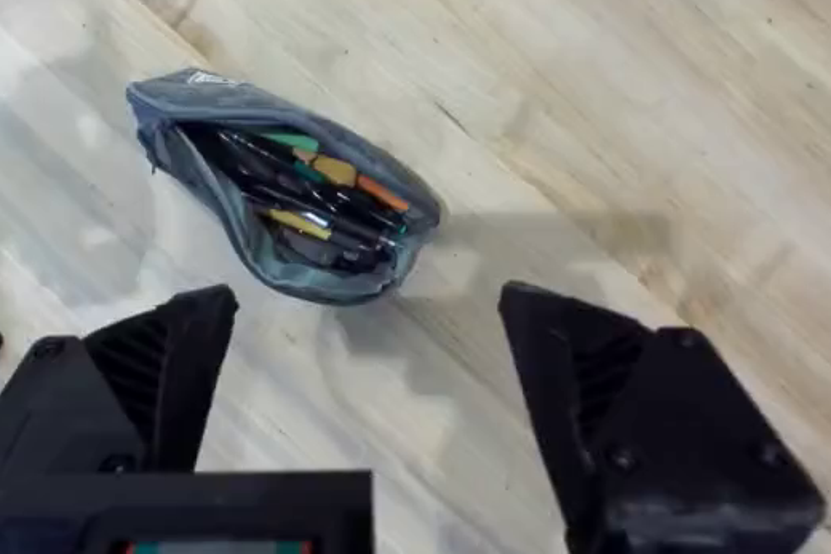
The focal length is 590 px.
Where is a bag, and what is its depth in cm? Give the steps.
Location: (190, 99)
Opposite edges: (128, 99), (410, 269)
Span in pixels = sqrt((410 - 128)^2 + (269 - 99)^2) = 329 px
Real span: about 22.2 cm
Distance from the camera = focal length * real span / span in pixels = 590 * 22.2 / 329 = 39.8 cm
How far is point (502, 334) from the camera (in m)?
0.44
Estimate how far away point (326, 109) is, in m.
0.45
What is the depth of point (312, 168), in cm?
41.3
